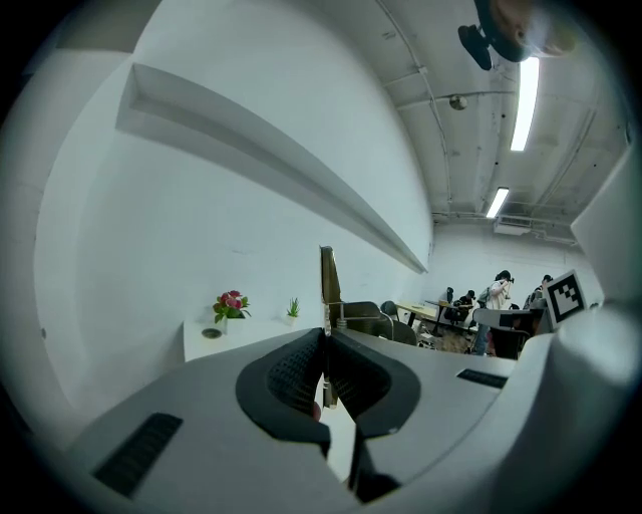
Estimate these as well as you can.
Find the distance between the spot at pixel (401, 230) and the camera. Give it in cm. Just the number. 141.1
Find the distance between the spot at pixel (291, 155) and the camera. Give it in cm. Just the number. 56.0
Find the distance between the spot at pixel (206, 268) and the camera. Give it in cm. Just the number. 46.2
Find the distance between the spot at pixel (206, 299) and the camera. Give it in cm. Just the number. 46.8
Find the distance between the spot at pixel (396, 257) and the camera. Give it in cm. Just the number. 185.0
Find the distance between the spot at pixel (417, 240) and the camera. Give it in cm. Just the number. 207.4
